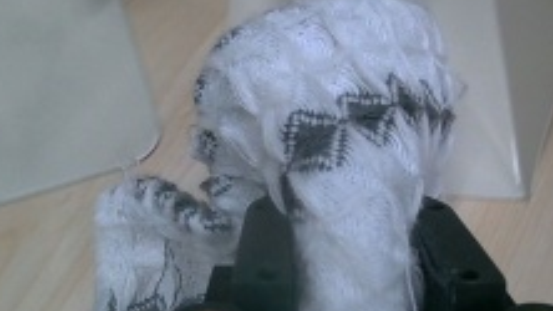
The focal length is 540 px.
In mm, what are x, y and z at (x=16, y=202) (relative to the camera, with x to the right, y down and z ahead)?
(-67, 12, 140)

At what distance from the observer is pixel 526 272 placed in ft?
0.439

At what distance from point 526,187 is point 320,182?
3.32 inches

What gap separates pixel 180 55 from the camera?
165mm

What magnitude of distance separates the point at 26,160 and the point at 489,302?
0.401ft

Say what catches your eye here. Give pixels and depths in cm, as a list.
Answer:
- white cloth (330, 140): 9.2 cm

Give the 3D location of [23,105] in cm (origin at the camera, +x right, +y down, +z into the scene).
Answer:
(-7.0, -1.4, 15.4)

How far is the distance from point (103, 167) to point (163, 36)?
0.047m

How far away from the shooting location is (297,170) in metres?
0.090

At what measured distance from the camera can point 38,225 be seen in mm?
137

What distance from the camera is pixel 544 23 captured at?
0.584 ft

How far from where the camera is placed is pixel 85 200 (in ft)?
0.463

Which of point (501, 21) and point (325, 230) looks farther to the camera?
point (501, 21)

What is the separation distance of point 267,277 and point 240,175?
3.7 cm

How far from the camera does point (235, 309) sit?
0.232ft

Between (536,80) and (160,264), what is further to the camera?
(536,80)

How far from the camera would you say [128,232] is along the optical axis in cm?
10.4

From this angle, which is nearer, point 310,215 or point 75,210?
point 310,215
